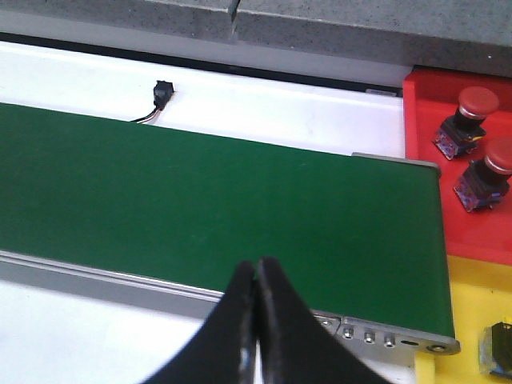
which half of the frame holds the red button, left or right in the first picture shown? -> right
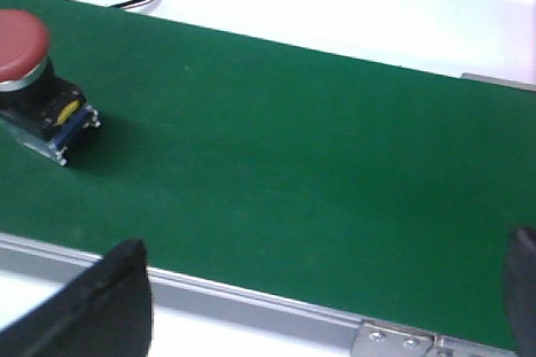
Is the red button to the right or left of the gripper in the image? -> left
